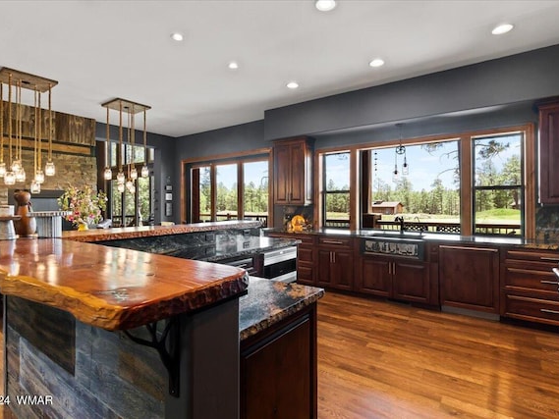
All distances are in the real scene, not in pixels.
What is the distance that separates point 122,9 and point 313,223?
3884 mm

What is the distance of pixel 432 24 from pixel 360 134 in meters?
2.23

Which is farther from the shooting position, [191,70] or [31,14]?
[191,70]

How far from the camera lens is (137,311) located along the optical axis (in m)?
0.60

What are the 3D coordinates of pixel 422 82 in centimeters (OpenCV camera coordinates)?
(182, -161, 389)

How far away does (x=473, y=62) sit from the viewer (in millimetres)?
3521

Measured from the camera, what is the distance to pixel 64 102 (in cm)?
497

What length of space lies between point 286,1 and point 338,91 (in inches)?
85.4

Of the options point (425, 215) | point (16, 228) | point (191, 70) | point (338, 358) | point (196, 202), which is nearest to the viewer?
point (16, 228)

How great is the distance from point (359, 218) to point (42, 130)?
549 cm

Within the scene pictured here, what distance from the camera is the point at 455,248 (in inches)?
145

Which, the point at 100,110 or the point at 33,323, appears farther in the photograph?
the point at 100,110

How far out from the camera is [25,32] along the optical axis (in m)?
2.96

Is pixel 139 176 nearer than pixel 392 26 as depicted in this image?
No

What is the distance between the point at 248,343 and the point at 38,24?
3406mm

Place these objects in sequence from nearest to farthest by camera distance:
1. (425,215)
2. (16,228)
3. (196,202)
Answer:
(16,228), (425,215), (196,202)

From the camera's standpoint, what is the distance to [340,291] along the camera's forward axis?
4.61 m

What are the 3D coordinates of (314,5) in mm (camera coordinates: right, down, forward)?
(292, -1674, 2534)

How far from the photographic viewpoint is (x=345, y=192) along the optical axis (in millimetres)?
5221

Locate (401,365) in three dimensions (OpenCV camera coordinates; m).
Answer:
(1.01, 1.29, 2.54)

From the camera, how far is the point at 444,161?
443 cm

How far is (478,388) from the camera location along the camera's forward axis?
2.21 metres

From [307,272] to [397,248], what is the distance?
143 cm
